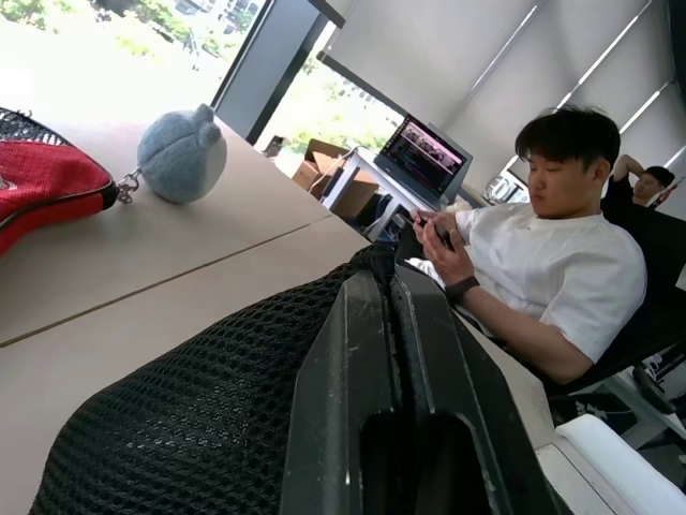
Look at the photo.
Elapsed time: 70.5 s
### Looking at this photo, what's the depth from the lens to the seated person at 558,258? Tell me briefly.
34.4 in.

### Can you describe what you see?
Your black gripper holds dark mesh fabric by a light table with a red pouch and a round plush on it, while a man in a white shirt sits looking at a phone and another person leans back behind him.

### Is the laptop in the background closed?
No, the laptop is open with its screen on.

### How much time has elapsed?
The elapsed time is 70.5 seconds.

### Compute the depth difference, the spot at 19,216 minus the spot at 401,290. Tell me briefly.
Looks like 5.7 in.

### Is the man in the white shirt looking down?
Yes, he is.

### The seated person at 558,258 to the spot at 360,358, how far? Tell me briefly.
They're about 36.3 in apart.

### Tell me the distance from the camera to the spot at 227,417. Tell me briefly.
3.5 in from the camera.

